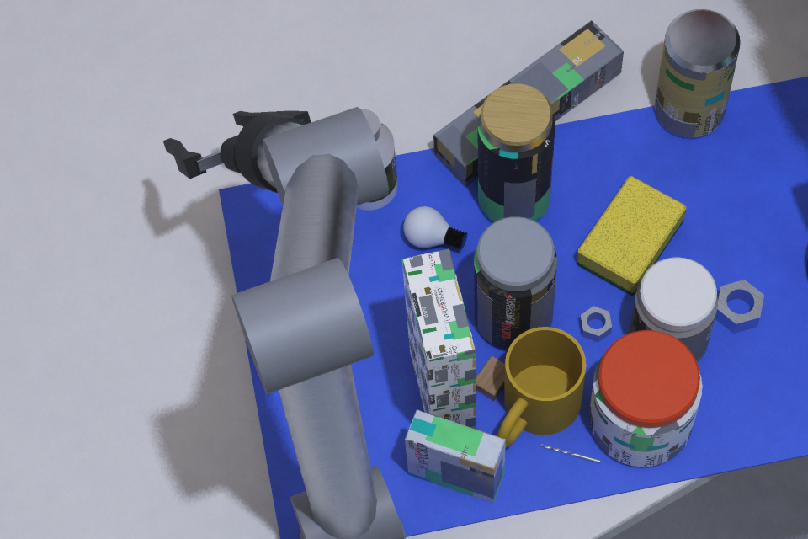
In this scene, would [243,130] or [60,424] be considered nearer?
[243,130]

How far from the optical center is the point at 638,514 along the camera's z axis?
1.592 m

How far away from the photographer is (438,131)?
5.625 feet

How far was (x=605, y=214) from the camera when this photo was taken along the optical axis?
168.2cm

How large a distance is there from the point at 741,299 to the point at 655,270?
0.131 metres

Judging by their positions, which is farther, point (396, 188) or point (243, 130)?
point (396, 188)

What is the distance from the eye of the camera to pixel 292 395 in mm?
1252

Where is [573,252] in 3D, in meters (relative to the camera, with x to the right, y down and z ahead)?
(0.153, -0.016, 1.699)

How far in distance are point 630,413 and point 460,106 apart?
1.290ft

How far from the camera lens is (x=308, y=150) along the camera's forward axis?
1334mm

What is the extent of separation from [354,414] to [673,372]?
0.341m

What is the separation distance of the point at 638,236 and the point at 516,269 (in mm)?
175

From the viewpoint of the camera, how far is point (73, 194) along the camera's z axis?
1749 mm

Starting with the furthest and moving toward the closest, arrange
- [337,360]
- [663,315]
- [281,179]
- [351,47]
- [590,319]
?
[351,47] → [590,319] → [663,315] → [281,179] → [337,360]

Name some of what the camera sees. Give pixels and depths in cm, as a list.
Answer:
- bulb (431, 229): 167.7 cm
- jar (515, 153): 159.0 cm

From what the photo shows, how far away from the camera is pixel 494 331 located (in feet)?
5.337

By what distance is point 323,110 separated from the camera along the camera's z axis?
5.834 ft

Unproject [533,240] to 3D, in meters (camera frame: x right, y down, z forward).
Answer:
(0.107, -0.024, 1.555)
